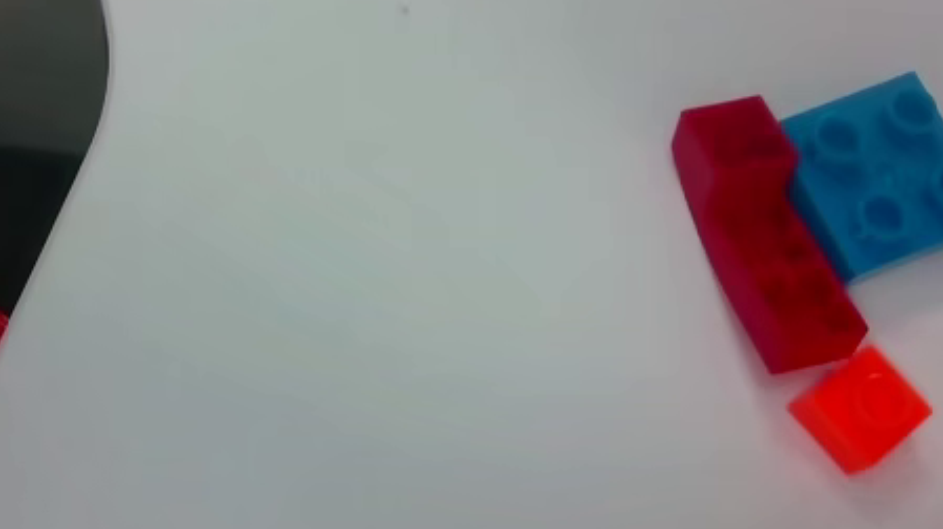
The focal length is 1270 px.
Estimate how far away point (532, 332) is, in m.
0.228
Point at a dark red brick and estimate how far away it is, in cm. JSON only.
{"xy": [761, 234], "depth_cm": 22.6}
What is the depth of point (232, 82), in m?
0.240
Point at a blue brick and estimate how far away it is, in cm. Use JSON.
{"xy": [881, 168], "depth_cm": 23.0}
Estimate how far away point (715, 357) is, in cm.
22.9
